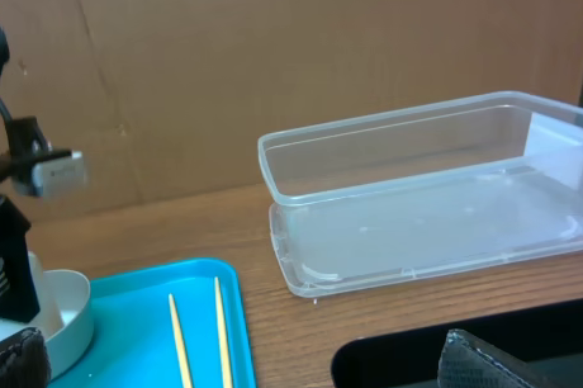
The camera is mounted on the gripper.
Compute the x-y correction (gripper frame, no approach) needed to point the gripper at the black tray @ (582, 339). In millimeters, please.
229 millimeters to the right / 129 millimeters down
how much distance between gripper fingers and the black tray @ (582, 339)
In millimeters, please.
298 millimeters
